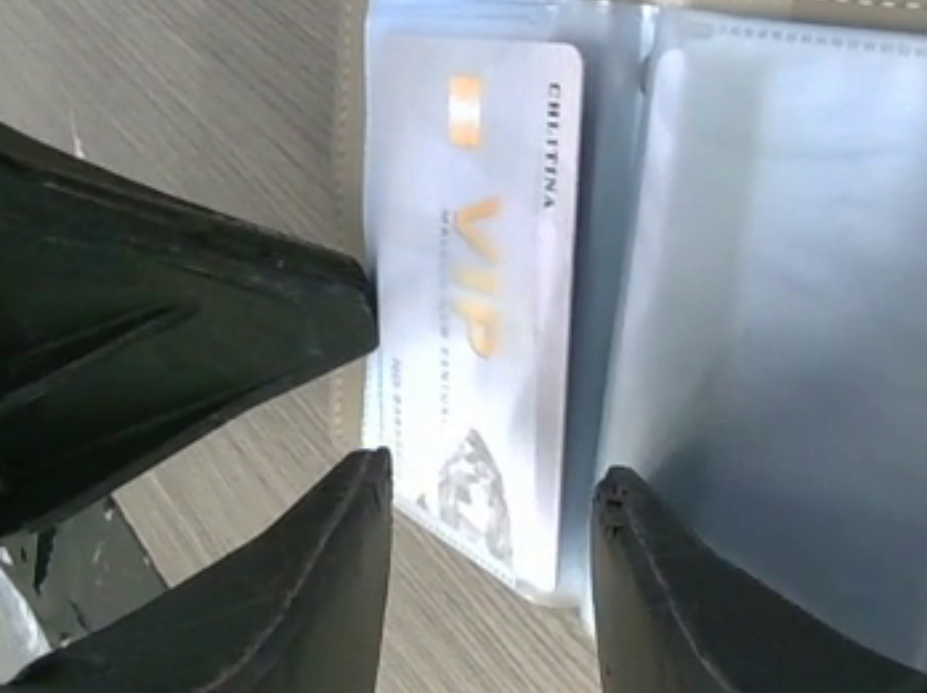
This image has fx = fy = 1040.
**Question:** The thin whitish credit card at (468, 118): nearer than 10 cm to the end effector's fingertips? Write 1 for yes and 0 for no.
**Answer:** 1

